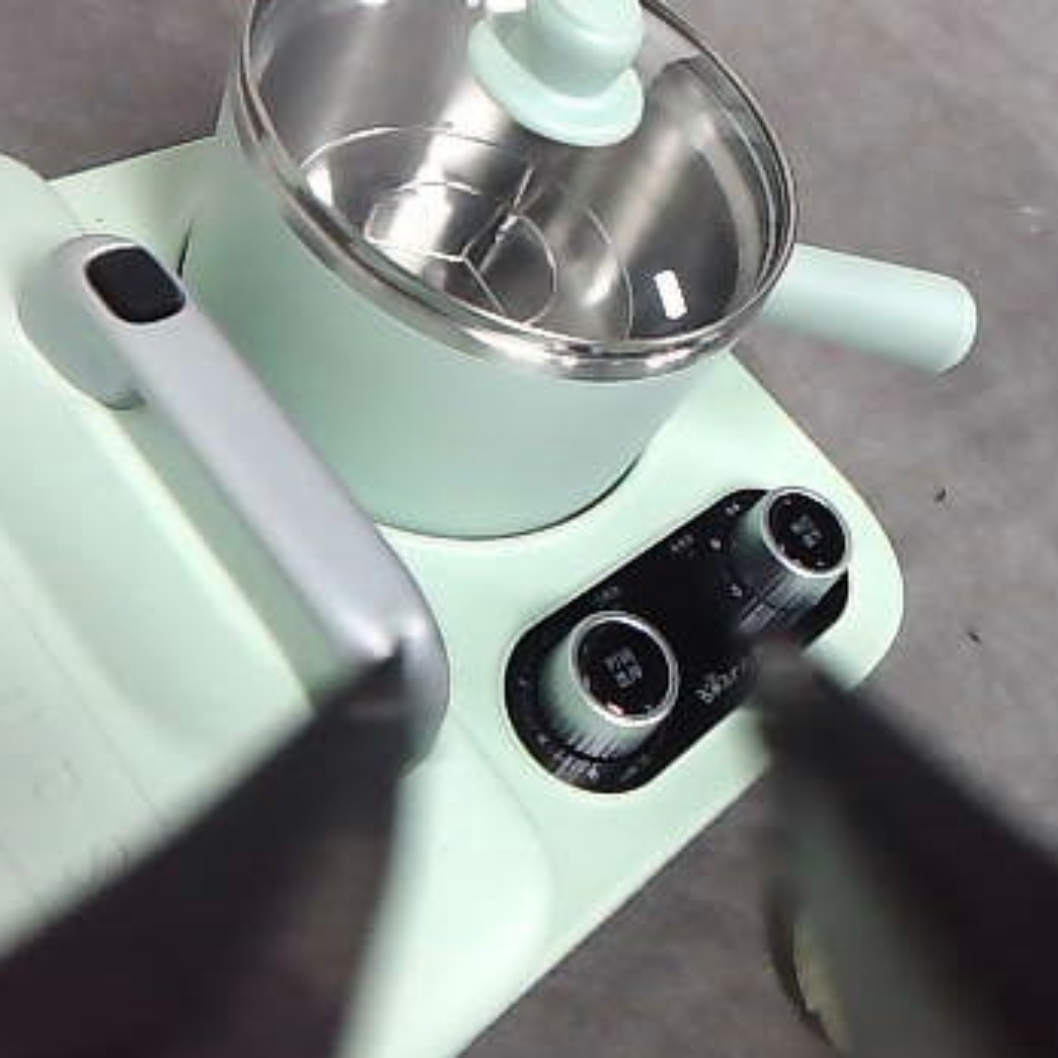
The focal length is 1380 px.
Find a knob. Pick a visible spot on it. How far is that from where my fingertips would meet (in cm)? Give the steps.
Where the fingertips would meet: pixel (602, 673), depth ≈ 12.3 cm
Knob: pixel (612, 673), depth ≈ 35.5 cm
Forward = object depth − fingertip depth = 35.5 − 12.3 = 23.2 cm
Right of the fingertips ≈ 0.5 cm
Down from the fingertips ≈ 5.6 cm
Straight-line distance = √(forward² + right² + down²) = √(23.2² + 0.5² + 5.6²) = 23.9 cm
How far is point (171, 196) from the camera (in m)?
0.424
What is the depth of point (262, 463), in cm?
29.6
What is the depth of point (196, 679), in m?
0.298
